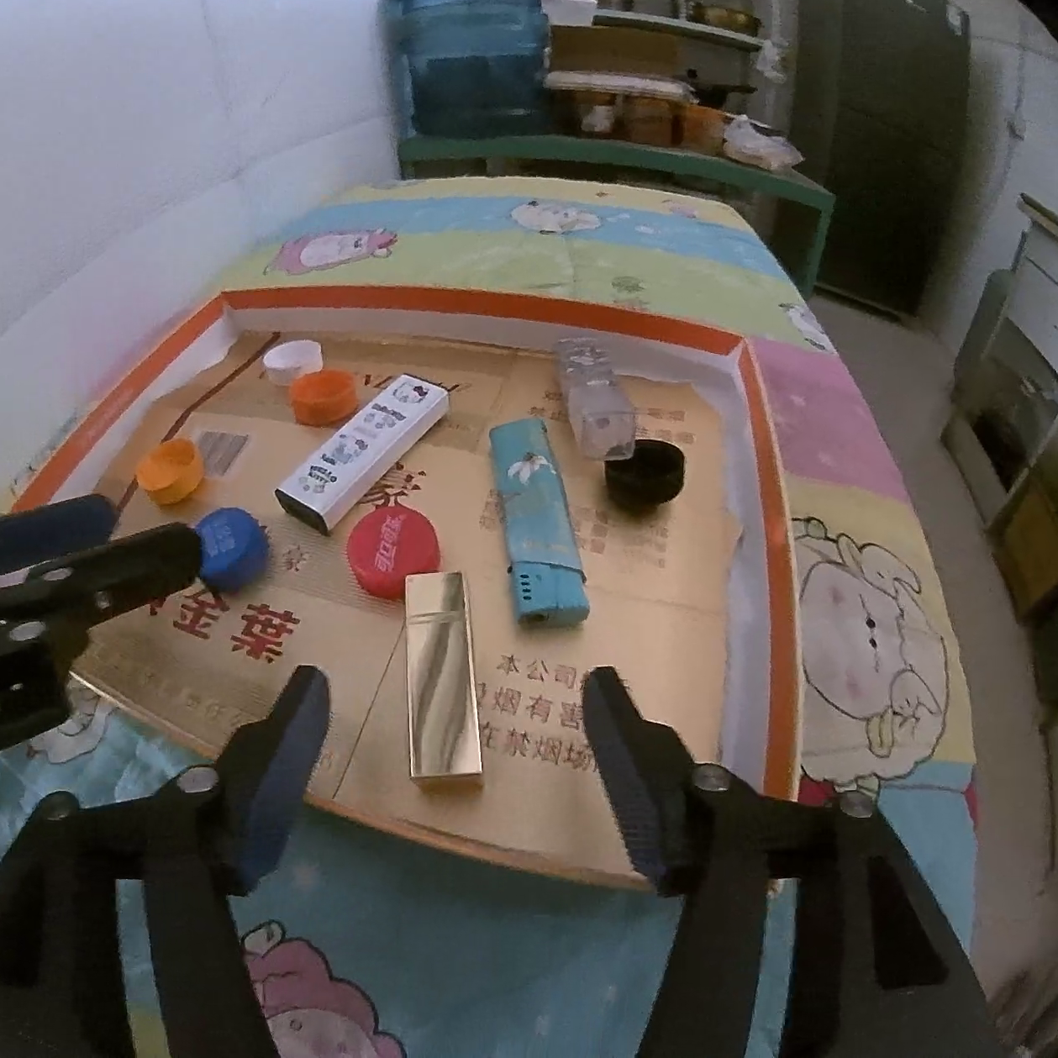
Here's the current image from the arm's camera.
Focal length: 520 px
(1) Which side of the blue cap at [233, 539] needs a block so the teal lighter at [541, 544] can't slide sideways into it, right or left, from the camera's view?
A. left B. right
Solution: B
(2) Which of the teal lighter at [541, 544] or the blue cap at [233, 539] would a right-to-left scan of the image pass over first?
A. the blue cap B. the teal lighter
Solution: B
